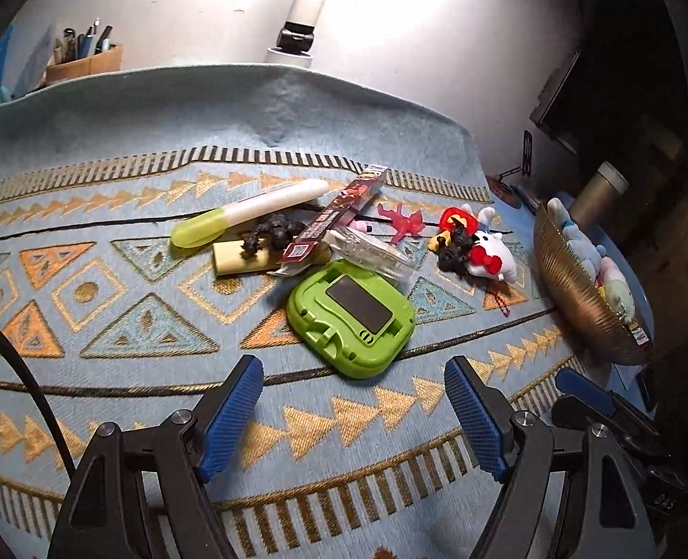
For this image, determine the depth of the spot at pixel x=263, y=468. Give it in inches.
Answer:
4.3
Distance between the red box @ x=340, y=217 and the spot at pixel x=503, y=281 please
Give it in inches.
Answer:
7.8
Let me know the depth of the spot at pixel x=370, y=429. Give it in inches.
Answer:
5.4
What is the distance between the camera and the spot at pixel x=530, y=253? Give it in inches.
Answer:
13.7
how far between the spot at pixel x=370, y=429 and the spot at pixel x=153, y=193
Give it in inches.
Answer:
9.2
